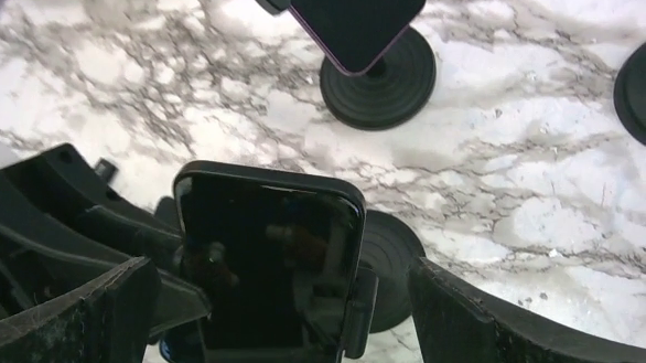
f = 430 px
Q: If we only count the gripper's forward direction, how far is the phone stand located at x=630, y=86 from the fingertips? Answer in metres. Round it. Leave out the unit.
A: 0.23
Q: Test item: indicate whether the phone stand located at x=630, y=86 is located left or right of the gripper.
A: right
